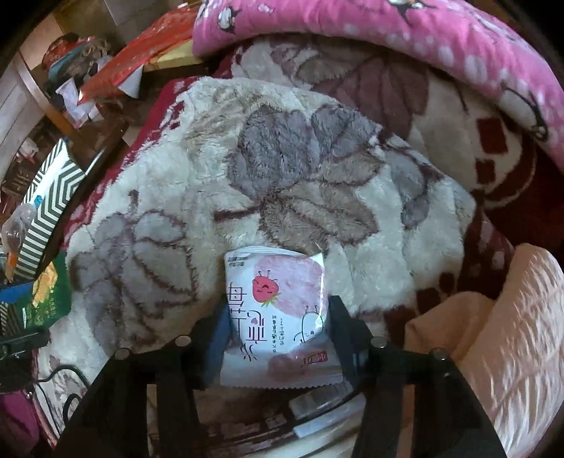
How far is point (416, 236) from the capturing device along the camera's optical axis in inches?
5.32

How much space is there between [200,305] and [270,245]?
5.9 centimetres

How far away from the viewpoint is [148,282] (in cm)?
13.0

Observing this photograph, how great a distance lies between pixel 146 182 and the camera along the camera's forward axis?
0.16m

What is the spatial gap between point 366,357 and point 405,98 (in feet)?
0.63

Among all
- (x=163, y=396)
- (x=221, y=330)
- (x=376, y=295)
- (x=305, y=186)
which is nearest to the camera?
(x=163, y=396)

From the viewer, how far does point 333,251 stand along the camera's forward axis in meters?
0.14

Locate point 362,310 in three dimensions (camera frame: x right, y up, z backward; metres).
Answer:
(0.052, -0.042, -0.124)

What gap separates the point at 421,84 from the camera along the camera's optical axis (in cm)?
11.2

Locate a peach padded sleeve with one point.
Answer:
(510, 334)

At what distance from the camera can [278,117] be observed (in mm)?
150

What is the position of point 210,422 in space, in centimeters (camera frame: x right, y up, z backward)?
(-3.9, -10.4, -8.8)

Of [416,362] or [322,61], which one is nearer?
[416,362]

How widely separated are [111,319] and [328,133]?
0.21 meters

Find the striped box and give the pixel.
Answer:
(46, 204)

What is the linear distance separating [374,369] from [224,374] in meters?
0.07

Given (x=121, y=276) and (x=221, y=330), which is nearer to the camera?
(x=221, y=330)

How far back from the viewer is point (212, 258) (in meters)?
0.13

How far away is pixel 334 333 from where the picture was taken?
0.310 ft
